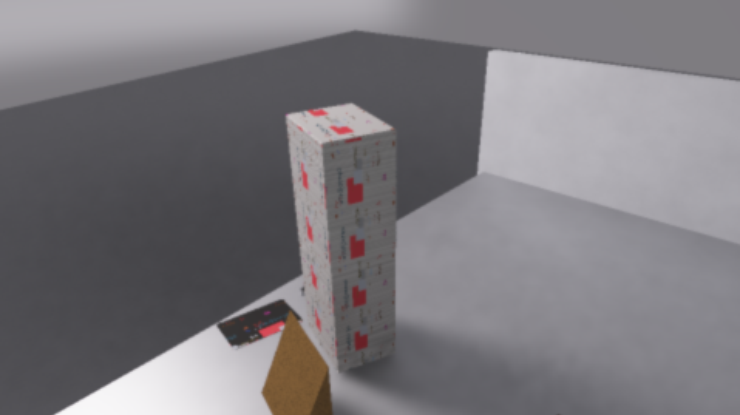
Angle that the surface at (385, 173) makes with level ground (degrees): 90°
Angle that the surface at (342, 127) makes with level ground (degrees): 0°
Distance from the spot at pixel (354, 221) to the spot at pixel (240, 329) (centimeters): 22.5cm
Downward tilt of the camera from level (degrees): 27°
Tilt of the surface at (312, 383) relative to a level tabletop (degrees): 66°
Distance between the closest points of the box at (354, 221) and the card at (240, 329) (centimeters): 1.1cm
